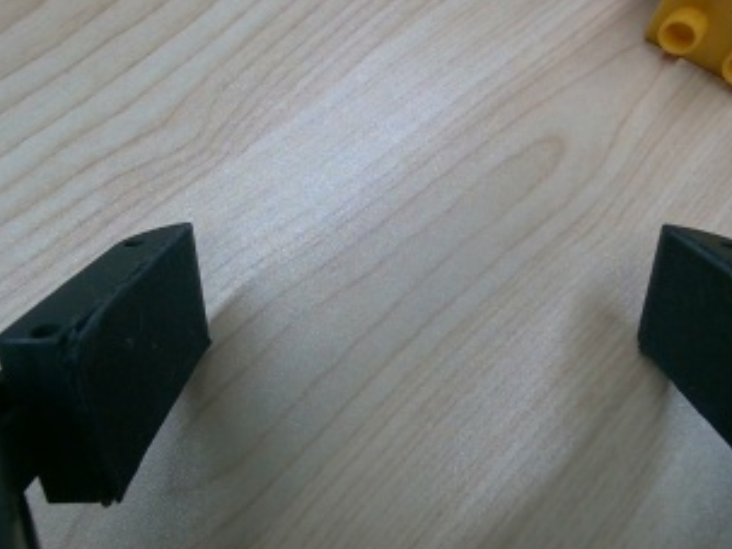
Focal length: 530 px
How much distance lies between point column 353, row 506 and point column 138, row 197, point to point (centimetres)?
Answer: Best guess: 7.6 centimeters.
Distance of point column 576, row 37 relative to point column 692, row 318 (centimetres)?
Answer: I get 8.6 centimeters.
Find the depth of point column 692, row 318. [centimetres]
Answer: About 7.3 centimeters.
Ranking point column 576, row 37 and point column 353, row 506 by distance from the camera, which comes out farther?
Answer: Point column 576, row 37 is further.
which of point column 593, row 477 and point column 704, row 18 does the camera see from farther away
Answer: Probably point column 704, row 18.
Work out how far point column 138, row 197 is from the camera's viewpoint. [centimetres]
Answer: I'd estimate 11.3 centimeters.
Is point column 100, row 540 nearer than 7 centimeters to the camera or not? Reply YES or NO.
Answer: NO
In the actual world, point column 593, row 477 is how far from point column 704, row 18 (centimetres)?
Answer: It comes to 10.3 centimeters.
